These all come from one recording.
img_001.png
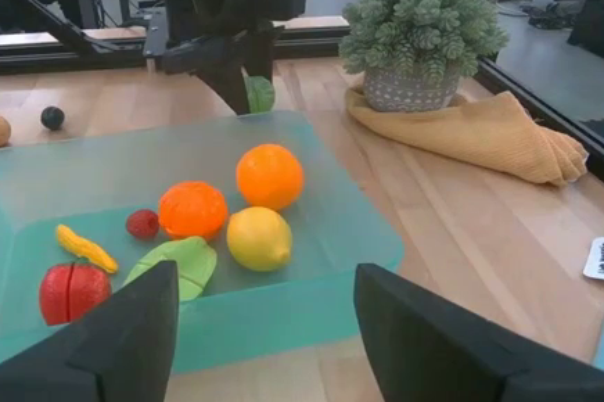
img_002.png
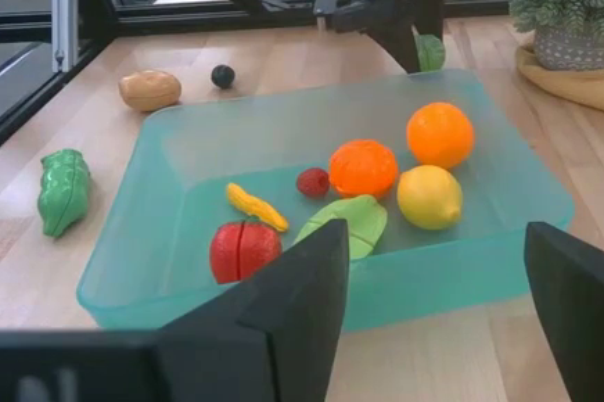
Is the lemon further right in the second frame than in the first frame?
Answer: Yes
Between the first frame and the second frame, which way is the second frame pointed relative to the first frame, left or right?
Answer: Left
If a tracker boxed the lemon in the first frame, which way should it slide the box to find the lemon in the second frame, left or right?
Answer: Right
